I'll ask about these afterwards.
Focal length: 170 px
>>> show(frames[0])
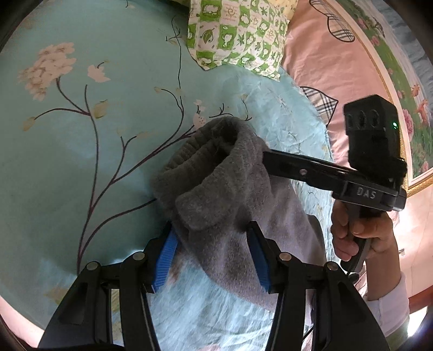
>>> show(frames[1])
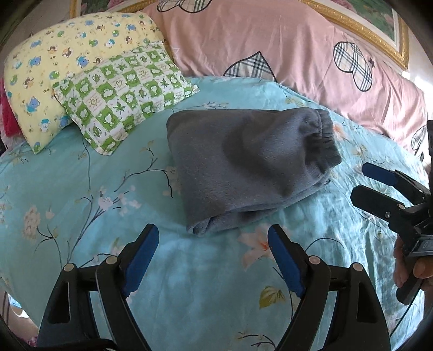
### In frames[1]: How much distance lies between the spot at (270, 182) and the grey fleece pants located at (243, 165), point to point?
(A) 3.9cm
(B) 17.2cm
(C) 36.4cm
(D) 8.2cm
(A)

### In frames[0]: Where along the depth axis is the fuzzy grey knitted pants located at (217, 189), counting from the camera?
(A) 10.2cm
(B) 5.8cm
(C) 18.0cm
(A)

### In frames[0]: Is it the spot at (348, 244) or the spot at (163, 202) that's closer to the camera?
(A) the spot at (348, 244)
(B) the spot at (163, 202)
(B)

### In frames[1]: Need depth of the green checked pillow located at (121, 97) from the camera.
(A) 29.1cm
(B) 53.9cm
(A)

